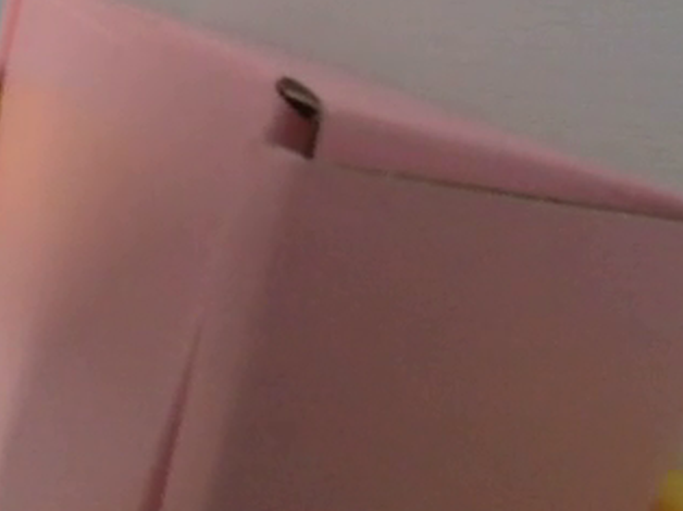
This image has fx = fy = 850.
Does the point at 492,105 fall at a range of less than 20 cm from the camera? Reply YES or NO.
YES
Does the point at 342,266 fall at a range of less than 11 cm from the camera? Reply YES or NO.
YES
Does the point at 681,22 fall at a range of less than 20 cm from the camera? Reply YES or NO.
YES
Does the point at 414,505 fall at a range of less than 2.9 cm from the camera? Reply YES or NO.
NO
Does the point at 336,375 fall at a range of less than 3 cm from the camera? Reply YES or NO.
NO
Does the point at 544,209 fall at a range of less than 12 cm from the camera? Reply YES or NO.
YES
